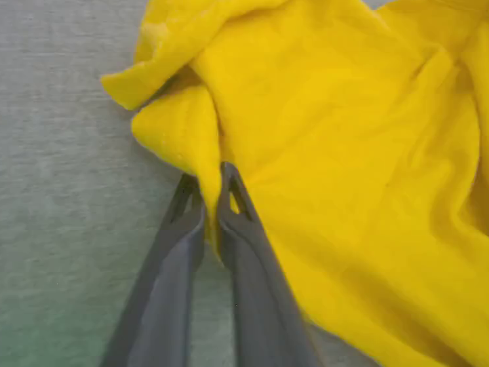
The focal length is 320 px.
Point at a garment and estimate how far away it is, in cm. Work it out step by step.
Location: (412, 121)
Endpoints: (361, 1), (361, 350)
Size in pixels = 350 - 1 = 349 px
Physical size: about 15.2 cm
Distance = focal length * physical size / size in pixels = 320 * 15.2 / 349 = 13.9 cm
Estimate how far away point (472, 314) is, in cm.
11.6
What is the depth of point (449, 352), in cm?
11.5
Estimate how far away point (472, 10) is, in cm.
17.5
